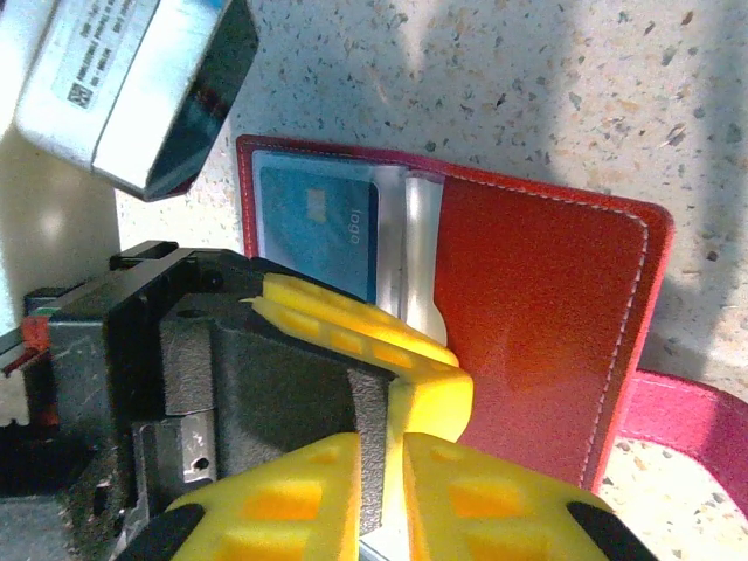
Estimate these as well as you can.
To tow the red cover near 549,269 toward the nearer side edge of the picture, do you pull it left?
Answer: no
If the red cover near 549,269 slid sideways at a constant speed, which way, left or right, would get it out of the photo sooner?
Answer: right
